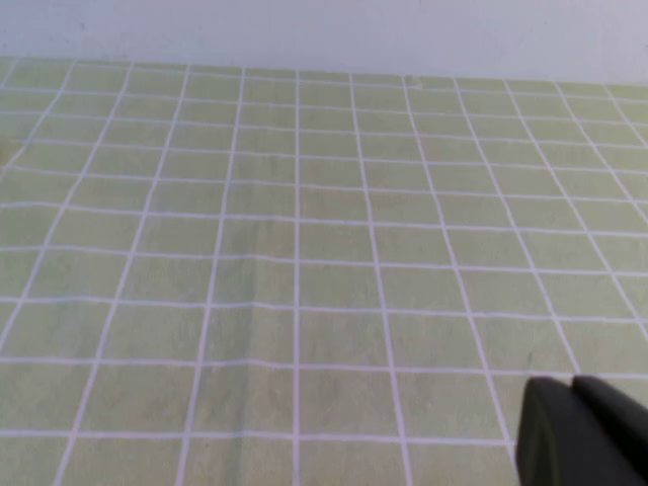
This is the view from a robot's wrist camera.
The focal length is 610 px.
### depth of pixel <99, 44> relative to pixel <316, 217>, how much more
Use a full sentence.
The extra depth of pixel <99, 44> over pixel <316, 217> is 133 millimetres.

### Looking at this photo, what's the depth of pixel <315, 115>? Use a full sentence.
The camera's distance to pixel <315, 115> comes out to 492 millimetres.

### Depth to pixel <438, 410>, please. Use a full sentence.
The camera's distance to pixel <438, 410> comes out to 287 millimetres.

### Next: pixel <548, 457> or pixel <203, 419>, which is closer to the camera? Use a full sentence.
Weighing pixel <548, 457> against pixel <203, 419> for camera distance, the nearer is pixel <548, 457>.

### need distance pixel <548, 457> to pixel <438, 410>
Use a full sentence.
From pixel <548, 457> to pixel <438, 410> it is 196 millimetres.

